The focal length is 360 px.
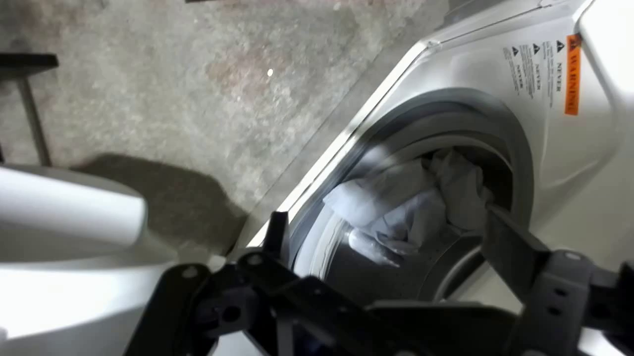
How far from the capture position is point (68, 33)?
1.011m

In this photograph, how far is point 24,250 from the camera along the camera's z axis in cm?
46.2

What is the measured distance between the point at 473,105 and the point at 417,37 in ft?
2.165

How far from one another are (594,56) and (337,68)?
2.768ft

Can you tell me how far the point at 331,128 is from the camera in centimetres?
105.2

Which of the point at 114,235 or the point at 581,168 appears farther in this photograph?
the point at 114,235

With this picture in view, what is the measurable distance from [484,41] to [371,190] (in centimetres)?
38.0

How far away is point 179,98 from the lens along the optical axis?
3.493ft

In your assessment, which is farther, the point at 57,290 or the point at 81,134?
the point at 81,134

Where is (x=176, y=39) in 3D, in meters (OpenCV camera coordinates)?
(-0.401, -0.397, 1.023)

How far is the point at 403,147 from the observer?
0.678 m

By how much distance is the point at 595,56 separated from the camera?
0.259 m

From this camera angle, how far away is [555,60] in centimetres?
29.8

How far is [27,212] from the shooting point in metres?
0.523

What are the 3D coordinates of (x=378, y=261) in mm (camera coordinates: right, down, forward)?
(133, 182, 806)

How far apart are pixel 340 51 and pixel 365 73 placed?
9.7cm

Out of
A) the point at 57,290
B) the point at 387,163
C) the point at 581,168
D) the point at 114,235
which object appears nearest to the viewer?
the point at 581,168

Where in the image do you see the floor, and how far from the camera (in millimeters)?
(237,99), 1071 millimeters
